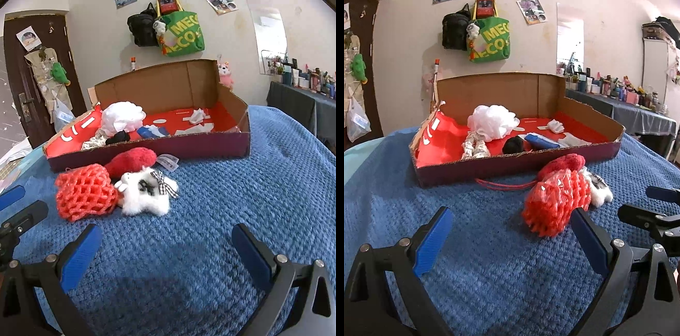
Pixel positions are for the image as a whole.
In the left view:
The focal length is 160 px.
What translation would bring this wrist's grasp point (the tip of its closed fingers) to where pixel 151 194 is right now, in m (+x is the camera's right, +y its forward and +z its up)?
(-0.016, 0.031, 0.019)

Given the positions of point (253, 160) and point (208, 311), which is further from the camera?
point (253, 160)

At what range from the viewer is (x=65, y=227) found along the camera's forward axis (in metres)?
0.151

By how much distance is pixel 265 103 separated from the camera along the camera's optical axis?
3.685ft

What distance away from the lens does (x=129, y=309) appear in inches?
2.98

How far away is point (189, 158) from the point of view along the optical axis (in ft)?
0.707

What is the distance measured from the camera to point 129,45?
1.064m

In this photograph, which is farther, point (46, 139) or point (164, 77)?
point (46, 139)

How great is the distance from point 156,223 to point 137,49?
1.465 metres

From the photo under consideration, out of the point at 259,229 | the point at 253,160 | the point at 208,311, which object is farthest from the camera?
the point at 253,160

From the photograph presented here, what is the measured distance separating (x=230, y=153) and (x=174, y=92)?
0.280 m

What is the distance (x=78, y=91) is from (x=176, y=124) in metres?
1.602

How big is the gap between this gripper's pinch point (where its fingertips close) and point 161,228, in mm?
14

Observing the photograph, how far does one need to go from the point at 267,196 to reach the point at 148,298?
0.144 meters

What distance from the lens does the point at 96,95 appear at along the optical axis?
421 mm

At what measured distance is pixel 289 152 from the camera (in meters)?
0.195

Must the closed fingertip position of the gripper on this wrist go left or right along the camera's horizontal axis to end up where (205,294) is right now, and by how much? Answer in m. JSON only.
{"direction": "right", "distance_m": 0.026}

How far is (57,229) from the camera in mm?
149

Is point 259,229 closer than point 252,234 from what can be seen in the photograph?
No

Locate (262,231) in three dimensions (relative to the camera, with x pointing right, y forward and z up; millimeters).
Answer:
(81, 109, -52)

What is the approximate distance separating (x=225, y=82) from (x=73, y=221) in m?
1.291

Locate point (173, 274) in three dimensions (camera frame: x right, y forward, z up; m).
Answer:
(0.005, 0.097, -0.078)

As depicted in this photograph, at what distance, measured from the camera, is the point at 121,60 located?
1.167 m

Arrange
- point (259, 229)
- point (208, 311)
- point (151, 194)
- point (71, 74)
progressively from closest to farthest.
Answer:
1. point (208, 311)
2. point (259, 229)
3. point (151, 194)
4. point (71, 74)

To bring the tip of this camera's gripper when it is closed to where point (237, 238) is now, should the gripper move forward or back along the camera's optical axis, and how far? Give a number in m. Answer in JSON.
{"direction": "back", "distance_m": 0.032}

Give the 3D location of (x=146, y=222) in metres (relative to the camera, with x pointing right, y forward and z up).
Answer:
(-0.021, 0.144, -0.052)

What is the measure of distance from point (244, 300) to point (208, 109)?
415 millimetres
